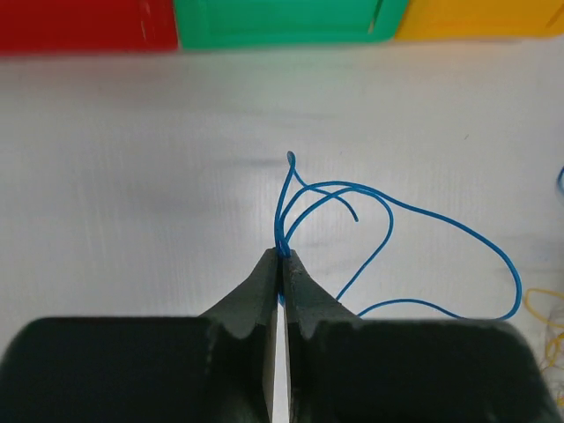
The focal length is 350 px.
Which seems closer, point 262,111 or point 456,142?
point 262,111

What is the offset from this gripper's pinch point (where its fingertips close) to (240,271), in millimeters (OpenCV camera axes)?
(-28, 19, 80)

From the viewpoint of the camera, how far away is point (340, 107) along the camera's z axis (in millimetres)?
227

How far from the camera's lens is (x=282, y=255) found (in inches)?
5.37

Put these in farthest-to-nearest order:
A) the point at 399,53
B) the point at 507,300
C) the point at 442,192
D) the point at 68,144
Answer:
the point at 507,300 → the point at 442,192 → the point at 399,53 → the point at 68,144

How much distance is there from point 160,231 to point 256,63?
0.120 m

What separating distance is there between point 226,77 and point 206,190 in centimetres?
7.1

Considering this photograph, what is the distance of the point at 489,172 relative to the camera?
0.839ft

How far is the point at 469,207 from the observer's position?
0.256 meters

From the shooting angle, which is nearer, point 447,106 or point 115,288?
point 115,288

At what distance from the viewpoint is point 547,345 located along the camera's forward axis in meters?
0.290

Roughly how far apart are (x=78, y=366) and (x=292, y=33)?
0.190 metres

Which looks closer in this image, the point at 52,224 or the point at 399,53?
the point at 52,224

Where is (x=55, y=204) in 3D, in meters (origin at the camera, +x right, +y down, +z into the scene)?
(-0.135, -0.008, 0.203)

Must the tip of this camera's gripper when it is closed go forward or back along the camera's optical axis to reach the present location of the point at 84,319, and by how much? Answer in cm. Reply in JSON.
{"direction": "back", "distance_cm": 11.6}

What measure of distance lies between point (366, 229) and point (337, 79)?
10.2 cm

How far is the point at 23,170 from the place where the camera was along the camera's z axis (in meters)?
0.197

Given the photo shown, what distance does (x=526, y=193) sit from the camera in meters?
0.265

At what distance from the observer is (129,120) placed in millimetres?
204

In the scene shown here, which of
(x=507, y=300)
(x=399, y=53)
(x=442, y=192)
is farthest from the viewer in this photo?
(x=507, y=300)

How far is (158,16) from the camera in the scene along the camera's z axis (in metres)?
0.162

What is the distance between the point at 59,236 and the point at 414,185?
23.4 cm

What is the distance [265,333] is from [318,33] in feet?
0.568

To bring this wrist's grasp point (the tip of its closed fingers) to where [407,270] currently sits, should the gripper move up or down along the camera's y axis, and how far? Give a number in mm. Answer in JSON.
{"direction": "down", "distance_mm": 22}

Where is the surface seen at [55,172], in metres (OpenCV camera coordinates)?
(-0.134, -0.026, 0.200)

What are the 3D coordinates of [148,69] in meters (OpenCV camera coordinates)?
(-0.080, -0.087, 0.202)

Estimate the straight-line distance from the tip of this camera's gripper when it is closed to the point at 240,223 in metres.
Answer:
0.081
